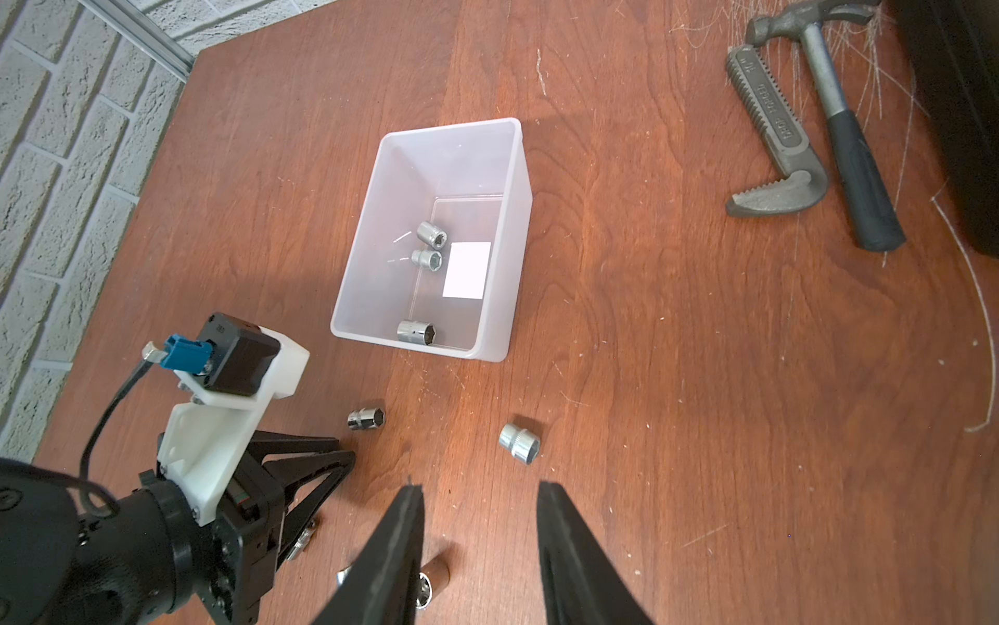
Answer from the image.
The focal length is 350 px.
<question>Say whether the arm needs to shift left or right to align with the hammer.</question>
<answer>right</answer>
<question>For the fingers to point straight at the storage box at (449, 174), how much horizontal and vertical travel is needed?</question>
<answer>left 1.2 inches, then up 2.0 inches</answer>
<question>how far away is the hammer from the camera in this shot</question>
<answer>7.3 inches</answer>
<question>Along the gripper's pointing direction, how far is the fingertip plane from the storage box?</question>
<answer>9.4 inches</answer>
